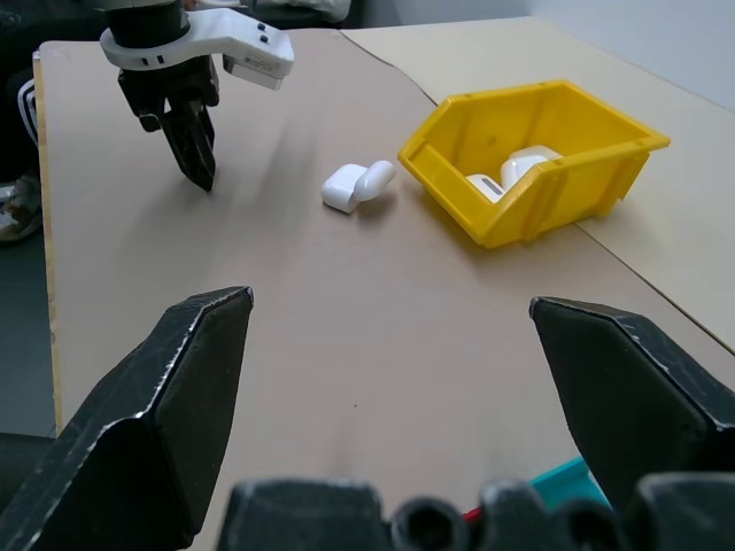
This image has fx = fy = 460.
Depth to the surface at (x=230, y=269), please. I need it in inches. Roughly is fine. Looks like 12 in.
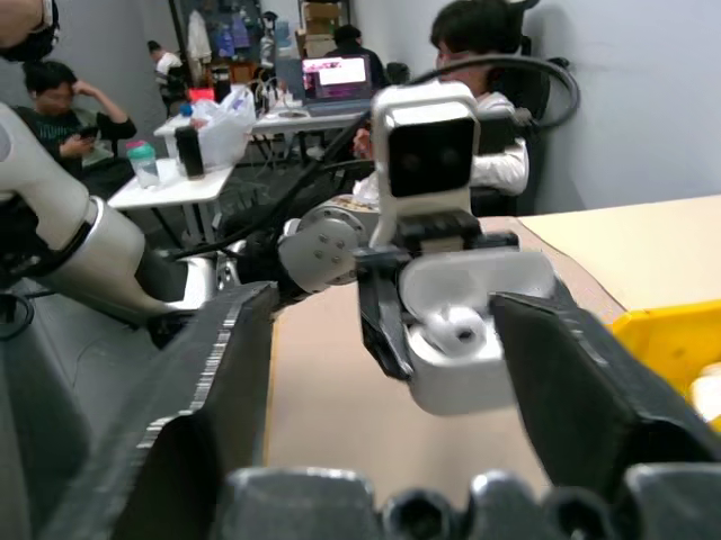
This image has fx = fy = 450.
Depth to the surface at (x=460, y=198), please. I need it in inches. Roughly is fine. Looks like 9 in.
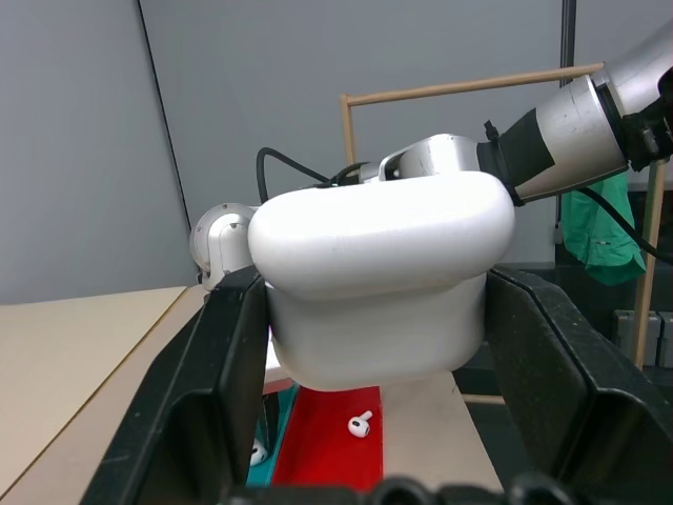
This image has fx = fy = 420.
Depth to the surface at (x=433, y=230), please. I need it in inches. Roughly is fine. Looks like 3 in.
